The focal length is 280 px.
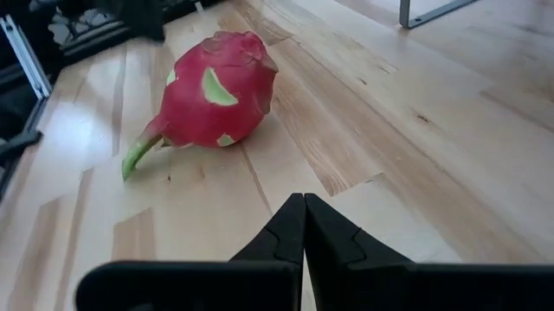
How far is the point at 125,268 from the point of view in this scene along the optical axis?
3.4 centimetres

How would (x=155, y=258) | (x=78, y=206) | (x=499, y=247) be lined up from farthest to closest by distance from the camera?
(x=78, y=206) → (x=155, y=258) → (x=499, y=247)

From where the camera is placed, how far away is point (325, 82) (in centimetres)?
30.4

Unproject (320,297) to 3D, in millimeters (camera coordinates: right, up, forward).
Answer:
(12, -39, 78)

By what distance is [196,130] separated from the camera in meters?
0.232

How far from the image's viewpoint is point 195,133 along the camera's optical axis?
23.5cm

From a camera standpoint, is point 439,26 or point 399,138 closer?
point 399,138

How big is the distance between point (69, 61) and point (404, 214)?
687mm

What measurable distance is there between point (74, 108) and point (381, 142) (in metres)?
0.453

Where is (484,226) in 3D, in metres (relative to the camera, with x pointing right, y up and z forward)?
(0.124, -0.042, 0.166)

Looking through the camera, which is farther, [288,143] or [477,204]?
[288,143]

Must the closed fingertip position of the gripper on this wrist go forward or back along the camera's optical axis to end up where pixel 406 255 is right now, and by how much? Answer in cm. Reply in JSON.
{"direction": "forward", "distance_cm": 5.8}

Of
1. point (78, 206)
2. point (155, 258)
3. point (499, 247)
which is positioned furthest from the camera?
point (78, 206)

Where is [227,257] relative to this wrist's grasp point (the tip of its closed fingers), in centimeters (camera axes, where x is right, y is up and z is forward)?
(-4.6, -5.3, 8.9)

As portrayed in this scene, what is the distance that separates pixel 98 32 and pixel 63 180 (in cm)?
46.2

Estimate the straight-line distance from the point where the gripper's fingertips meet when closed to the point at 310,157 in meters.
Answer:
0.132

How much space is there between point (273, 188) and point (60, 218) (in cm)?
21.6

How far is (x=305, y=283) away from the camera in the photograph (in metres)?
0.172

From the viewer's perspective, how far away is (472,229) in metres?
0.167

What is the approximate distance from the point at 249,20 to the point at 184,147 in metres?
0.296

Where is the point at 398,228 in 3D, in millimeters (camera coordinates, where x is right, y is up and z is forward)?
(78, -46, 180)

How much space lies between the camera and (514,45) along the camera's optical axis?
26.4 cm

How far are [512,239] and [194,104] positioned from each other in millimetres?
226

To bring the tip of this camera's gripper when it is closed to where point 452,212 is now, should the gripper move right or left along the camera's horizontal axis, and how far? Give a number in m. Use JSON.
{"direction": "right", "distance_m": 0.100}

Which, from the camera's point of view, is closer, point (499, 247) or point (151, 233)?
point (499, 247)

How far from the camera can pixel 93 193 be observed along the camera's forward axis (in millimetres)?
284

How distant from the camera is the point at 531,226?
6.28 inches
